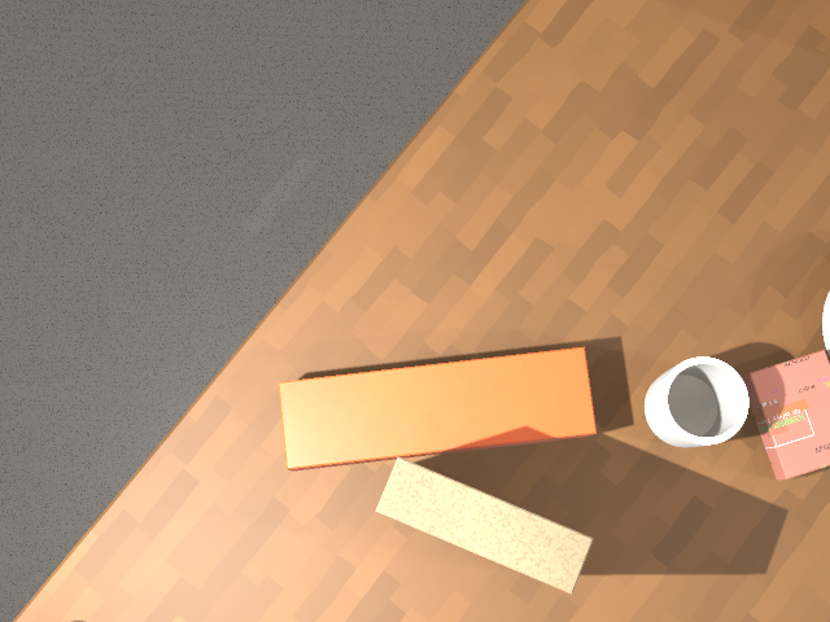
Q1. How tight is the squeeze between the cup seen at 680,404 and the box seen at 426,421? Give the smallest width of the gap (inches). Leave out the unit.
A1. 1.4

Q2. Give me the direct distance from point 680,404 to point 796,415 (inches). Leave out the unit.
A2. 2.6

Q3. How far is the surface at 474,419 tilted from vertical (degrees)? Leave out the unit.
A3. 90

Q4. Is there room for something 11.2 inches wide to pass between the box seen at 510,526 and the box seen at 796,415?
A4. no

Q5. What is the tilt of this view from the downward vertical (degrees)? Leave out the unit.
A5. 9

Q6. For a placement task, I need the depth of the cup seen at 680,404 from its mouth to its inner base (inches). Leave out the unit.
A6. 1.9

